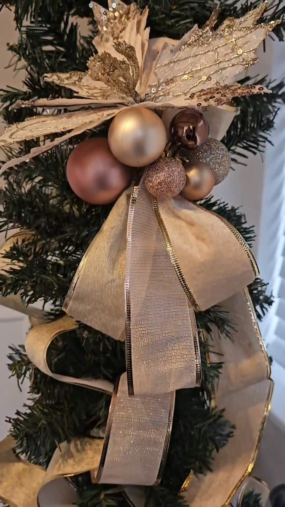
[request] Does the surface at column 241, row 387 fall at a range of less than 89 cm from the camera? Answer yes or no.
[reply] yes
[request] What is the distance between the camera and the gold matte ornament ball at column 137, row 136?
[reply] about 45.4 cm
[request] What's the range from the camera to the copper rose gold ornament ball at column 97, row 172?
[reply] about 47.3 cm
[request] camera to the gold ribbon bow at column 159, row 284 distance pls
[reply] about 50.6 cm
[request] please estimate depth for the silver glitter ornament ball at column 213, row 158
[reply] about 52.3 cm
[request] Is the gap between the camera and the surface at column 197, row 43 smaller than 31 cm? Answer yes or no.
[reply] no
